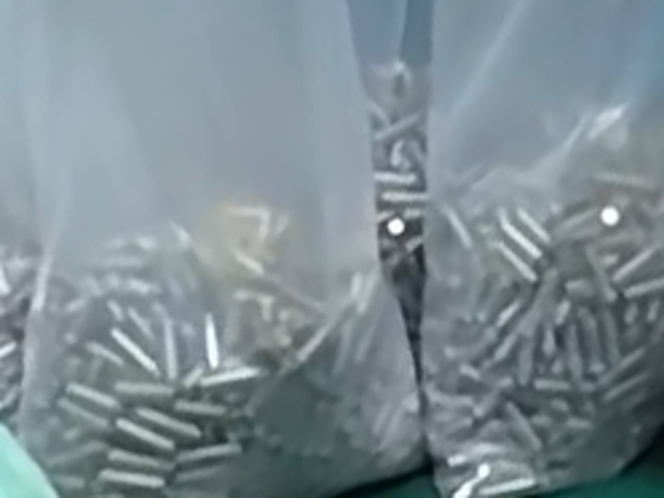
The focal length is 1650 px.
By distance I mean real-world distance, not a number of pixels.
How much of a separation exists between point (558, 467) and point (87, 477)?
0.527 ft

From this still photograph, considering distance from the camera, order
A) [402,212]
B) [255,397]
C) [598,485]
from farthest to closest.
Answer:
1. [402,212]
2. [598,485]
3. [255,397]

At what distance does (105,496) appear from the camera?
0.525 m

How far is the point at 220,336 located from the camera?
0.511 m

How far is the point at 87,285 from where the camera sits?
0.536m

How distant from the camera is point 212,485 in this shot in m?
0.528

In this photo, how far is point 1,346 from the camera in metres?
0.578

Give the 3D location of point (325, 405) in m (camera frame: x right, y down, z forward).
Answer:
(-0.002, 0.050, 0.527)

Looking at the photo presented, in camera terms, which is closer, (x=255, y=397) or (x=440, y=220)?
(x=255, y=397)

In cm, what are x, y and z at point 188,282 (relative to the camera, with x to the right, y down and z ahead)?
(-4.6, 1.1, 53.6)

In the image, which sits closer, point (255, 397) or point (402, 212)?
point (255, 397)

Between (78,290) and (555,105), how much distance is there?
172 millimetres

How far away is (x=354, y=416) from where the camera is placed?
541 millimetres

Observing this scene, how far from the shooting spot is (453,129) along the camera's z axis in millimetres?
584

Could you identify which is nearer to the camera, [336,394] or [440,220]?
[336,394]

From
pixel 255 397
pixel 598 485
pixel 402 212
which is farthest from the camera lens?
pixel 402 212

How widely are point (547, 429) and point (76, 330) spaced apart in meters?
0.162

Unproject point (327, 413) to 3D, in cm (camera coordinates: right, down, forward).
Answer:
(-0.1, 5.3, 52.9)

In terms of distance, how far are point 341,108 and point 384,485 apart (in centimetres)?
13.6

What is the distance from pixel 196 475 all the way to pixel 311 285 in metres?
0.072

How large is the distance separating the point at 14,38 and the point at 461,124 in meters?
0.161

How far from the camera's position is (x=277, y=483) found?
53.8 centimetres

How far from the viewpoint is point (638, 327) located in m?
0.546
